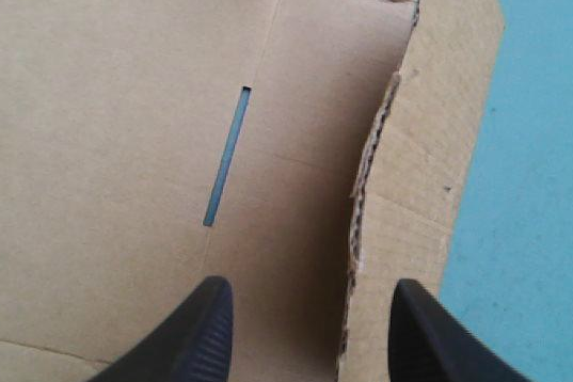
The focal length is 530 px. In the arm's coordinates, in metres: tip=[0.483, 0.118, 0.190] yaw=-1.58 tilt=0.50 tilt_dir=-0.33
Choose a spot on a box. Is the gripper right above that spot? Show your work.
Box: pixel (180, 122)
Spot straight below the gripper: (267, 278)
Gap right in the picture ≈ -0.038 m
Gap up in the picture ≈ 0.063 m
Picture right, in the arm's axes = (cos(yaw), sin(yaw)) = (cos(-1.58), sin(-1.58)) = (-0.009, -1.000)
Picture up, in the arm's axes = (-sin(yaw), cos(yaw)) = (1.000, -0.009)
Move = gap right × picture right + gap up × picture up = -0.038 × (-0.009, -1.000) + 0.063 × (1.000, -0.009) = (0.063, 0.037) m
Goal = tip + move = (0.483, 0.118) + (0.063, 0.037) = (0.546, 0.155) m
Distance to move = √(0.063² + 0.037²) = 0.073 m
Lined up (within 0.02 m)? 0.073 ≥ 0.02, so no
